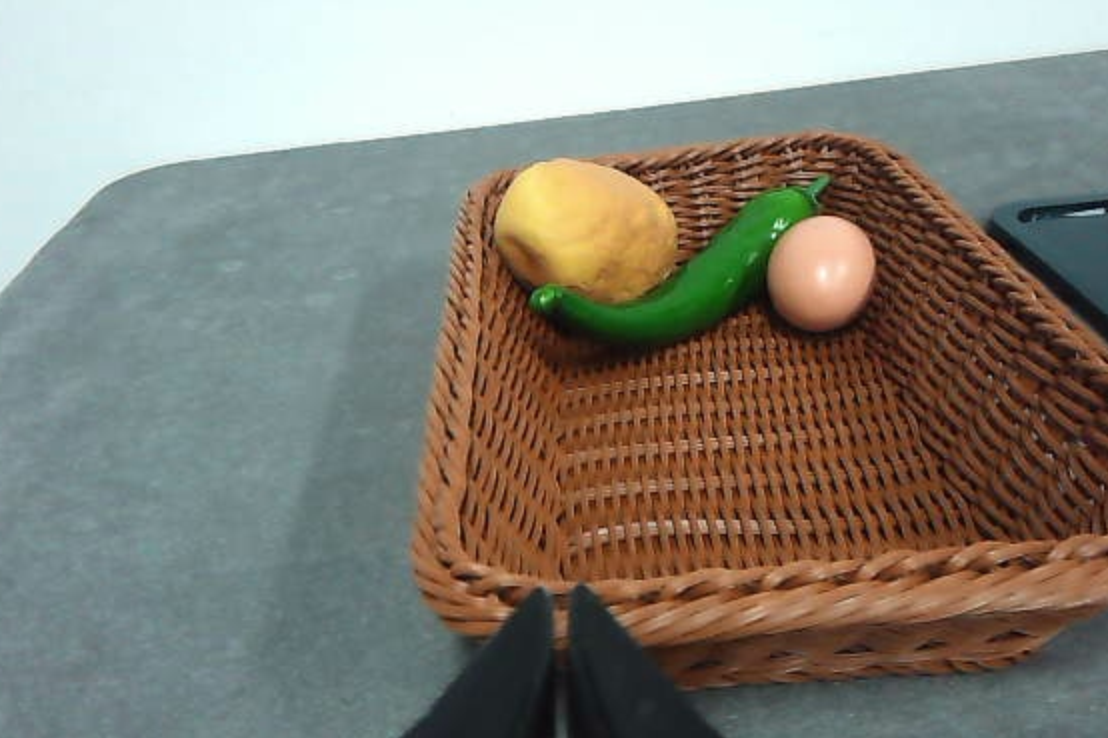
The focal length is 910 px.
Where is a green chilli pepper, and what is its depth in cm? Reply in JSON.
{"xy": [687, 285], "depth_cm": 37.9}
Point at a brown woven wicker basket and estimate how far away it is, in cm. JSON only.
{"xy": [745, 615], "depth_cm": 19.5}
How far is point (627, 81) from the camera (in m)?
0.703
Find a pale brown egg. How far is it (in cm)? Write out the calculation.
Position in the image: (825, 273)
Endpoints: (794, 326), (847, 221)
Apparent size = sqrt((847 - 794)^2 + (326 - 221)^2) = 118 px
Physical size ≈ 4.9 cm
Depth = focal length * physical size / apparent size = 910 * 4.9 / 118 = 37.8 cm
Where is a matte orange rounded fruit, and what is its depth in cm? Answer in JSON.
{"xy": [587, 229], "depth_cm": 34.9}
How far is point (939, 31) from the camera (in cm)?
70.7
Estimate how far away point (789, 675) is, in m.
0.244
